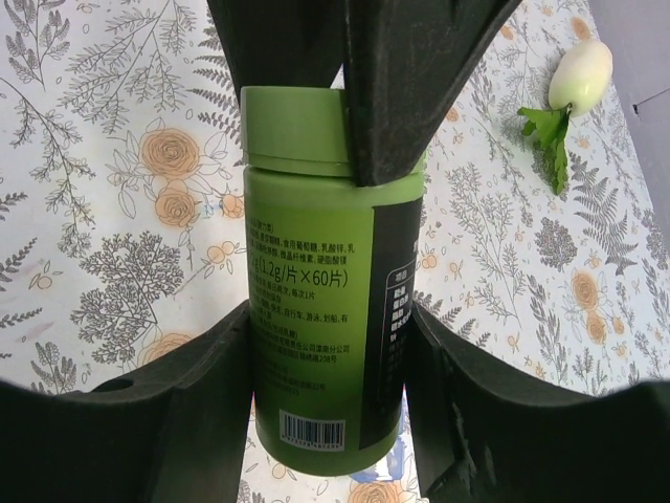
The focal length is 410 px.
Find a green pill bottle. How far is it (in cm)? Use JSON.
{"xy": [331, 243], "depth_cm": 9.6}
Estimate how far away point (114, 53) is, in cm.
29.3
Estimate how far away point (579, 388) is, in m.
0.398
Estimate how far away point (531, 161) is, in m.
0.453
